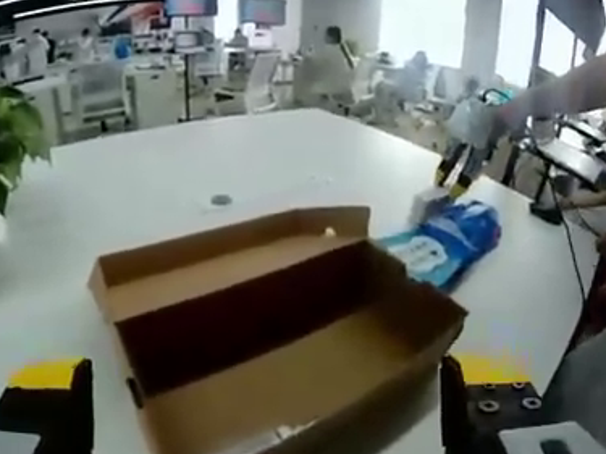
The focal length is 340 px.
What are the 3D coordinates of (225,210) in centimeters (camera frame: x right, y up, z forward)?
(-13.8, 2.9, 59.9)

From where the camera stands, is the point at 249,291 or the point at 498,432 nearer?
the point at 498,432

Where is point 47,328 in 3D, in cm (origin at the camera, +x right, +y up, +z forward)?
(-30.8, -13.1, 31.9)

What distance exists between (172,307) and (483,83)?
503.4cm

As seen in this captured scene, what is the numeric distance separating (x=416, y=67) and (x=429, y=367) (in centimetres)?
459.1

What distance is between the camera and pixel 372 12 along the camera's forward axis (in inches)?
195.70

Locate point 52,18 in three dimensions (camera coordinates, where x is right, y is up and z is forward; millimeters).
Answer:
(-4532, 3838, 4119)

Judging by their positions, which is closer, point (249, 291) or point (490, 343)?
point (249, 291)

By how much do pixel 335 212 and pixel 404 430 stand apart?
28.5 cm

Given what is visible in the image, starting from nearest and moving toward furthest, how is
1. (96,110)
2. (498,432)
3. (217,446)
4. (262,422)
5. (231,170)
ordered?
(498,432), (217,446), (262,422), (231,170), (96,110)

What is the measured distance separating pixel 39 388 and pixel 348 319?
1.194 feet

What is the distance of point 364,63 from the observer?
345.3 centimetres

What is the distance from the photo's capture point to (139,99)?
2652mm

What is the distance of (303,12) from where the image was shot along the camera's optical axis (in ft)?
19.594

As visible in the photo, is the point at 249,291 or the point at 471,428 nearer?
the point at 471,428

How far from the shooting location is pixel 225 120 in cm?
112.2

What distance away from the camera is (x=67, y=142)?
2609mm

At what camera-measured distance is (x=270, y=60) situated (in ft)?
8.353

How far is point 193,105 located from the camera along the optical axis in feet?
12.640

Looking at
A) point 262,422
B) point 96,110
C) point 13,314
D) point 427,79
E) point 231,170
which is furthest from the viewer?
point 427,79

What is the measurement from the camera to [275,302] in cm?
34.9

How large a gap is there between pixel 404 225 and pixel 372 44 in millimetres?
5605

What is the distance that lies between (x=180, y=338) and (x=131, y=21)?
6.976 m
